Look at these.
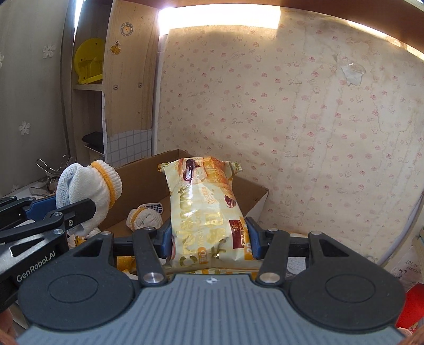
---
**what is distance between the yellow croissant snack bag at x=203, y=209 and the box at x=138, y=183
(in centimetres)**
29.8 centimetres

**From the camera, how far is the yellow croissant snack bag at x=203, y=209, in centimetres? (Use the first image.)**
11.4 centimetres

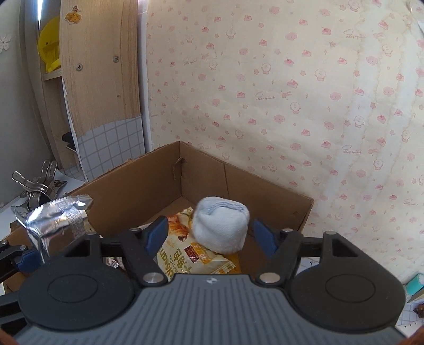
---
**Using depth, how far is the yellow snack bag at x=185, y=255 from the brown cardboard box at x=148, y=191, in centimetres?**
14.8 centimetres

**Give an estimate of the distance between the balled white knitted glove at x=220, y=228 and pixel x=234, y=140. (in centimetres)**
12.6 centimetres

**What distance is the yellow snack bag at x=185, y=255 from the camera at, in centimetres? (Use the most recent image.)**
18.3 centimetres

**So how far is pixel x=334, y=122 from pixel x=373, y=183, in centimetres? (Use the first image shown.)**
12.0 centimetres

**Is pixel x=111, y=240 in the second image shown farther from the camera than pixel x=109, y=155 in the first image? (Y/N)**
N

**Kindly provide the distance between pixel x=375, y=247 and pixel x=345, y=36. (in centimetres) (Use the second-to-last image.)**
37.3 centimetres

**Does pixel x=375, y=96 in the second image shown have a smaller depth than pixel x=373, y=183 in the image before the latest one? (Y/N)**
Y

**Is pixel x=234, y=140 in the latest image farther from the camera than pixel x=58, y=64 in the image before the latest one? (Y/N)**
N

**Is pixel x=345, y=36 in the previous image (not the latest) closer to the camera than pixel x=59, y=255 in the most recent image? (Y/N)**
N

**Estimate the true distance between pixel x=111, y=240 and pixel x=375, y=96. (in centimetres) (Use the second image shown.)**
23.3 centimetres

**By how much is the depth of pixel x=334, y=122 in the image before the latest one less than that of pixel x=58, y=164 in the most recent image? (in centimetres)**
13.2 centimetres

